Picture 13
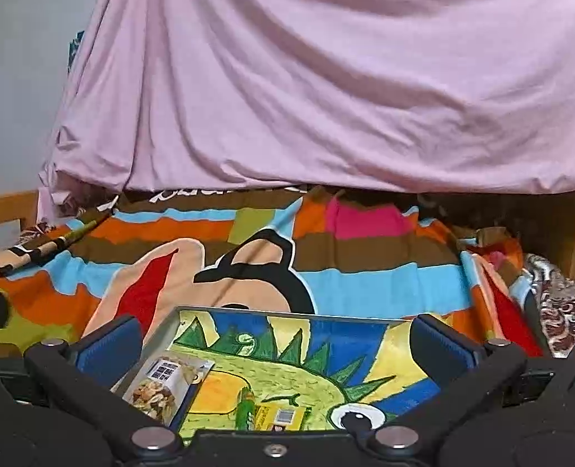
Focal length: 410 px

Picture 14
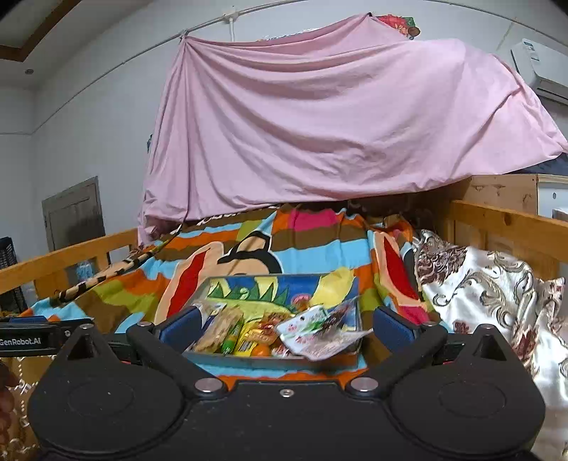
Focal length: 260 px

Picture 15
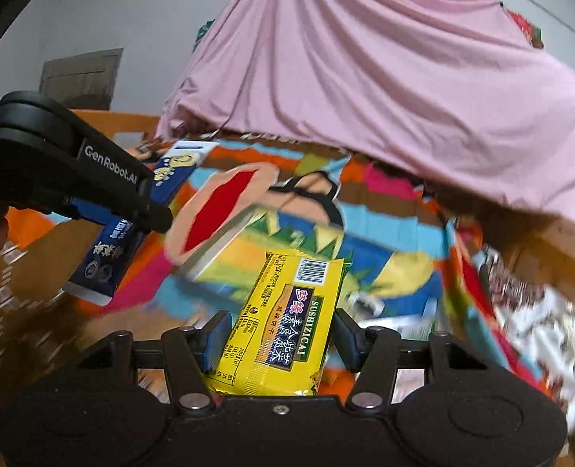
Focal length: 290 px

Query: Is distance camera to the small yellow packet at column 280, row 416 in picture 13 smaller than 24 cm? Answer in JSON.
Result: {"value": false}
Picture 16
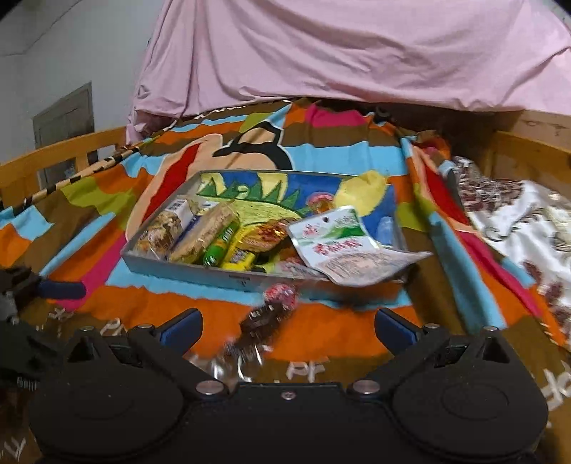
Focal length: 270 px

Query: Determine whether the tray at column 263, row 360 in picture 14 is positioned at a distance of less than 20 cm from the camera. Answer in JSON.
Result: {"value": false}
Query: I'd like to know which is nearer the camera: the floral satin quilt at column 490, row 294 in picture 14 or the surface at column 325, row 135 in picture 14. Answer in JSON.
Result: {"value": "floral satin quilt at column 490, row 294 in picture 14"}
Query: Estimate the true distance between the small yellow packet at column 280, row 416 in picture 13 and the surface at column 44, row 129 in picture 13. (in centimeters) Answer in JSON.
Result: {"value_cm": 120.2}
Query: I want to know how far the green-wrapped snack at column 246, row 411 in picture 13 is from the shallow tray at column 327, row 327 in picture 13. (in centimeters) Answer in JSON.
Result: {"value_cm": 16.0}
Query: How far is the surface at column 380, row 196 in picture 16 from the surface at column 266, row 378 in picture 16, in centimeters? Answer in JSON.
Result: {"value_cm": 32.0}
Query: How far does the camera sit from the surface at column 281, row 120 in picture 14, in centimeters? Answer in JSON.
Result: {"value_cm": 81.4}
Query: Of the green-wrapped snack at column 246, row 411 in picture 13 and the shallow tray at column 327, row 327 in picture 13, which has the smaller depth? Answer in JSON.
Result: {"value": "green-wrapped snack"}
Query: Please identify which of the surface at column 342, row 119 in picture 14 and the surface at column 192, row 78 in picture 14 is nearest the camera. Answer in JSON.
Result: {"value": "surface at column 342, row 119 in picture 14"}
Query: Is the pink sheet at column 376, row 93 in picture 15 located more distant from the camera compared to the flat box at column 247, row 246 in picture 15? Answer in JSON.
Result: {"value": true}
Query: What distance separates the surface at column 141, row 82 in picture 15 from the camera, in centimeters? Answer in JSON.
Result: {"value_cm": 115.3}
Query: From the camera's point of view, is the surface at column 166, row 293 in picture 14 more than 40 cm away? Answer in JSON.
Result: {"value": true}
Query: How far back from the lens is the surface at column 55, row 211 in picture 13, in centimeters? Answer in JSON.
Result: {"value_cm": 81.0}
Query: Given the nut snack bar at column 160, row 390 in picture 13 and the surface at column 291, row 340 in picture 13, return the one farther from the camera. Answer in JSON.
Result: {"value": "surface at column 291, row 340 in picture 13"}
